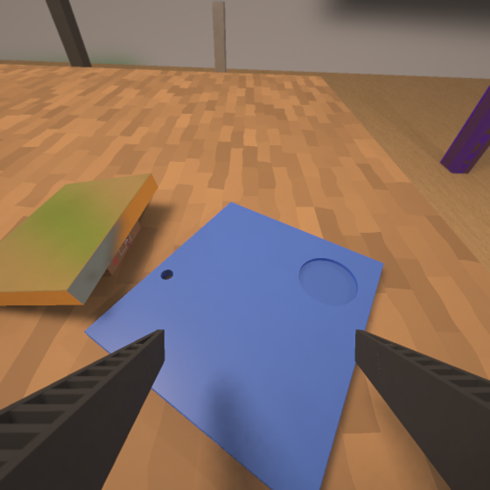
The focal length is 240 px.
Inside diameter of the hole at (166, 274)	1 centimeter
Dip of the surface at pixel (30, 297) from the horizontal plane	90°
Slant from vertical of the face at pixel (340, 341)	90°
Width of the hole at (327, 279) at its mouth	5 centimeters
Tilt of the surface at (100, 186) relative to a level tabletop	12°
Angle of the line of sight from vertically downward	44°
